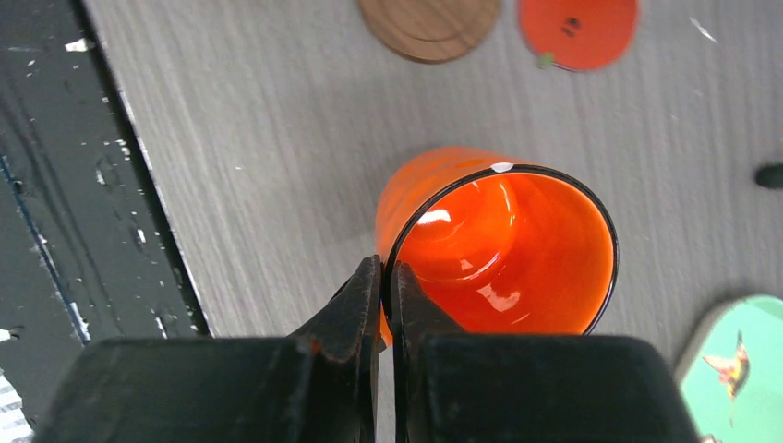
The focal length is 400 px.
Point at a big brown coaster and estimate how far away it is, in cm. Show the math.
Pixel: (430, 29)
Opposite edges: (371, 31), (487, 31)
Span in pixels = 487 - 371 = 116 px
Real span ≈ 7.1 cm
Depth = focal length * real span / span in pixels = 400 * 7.1 / 116 = 24.5 cm
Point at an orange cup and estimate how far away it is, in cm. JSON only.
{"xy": [499, 228], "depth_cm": 19.8}
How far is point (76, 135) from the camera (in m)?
0.216
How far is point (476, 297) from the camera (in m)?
0.193
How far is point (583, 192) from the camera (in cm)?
13.9
